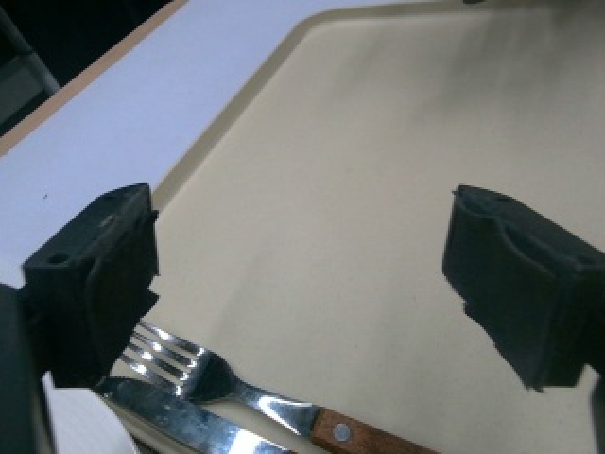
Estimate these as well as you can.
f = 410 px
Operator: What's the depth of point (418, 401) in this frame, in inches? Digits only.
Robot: 6.3
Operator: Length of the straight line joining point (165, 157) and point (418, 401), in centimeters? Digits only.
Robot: 25.0
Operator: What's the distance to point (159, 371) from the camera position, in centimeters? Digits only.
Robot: 18.8
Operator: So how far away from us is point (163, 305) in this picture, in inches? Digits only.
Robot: 8.5
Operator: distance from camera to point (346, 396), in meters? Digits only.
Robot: 0.166
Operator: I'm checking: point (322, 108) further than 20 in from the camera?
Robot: no
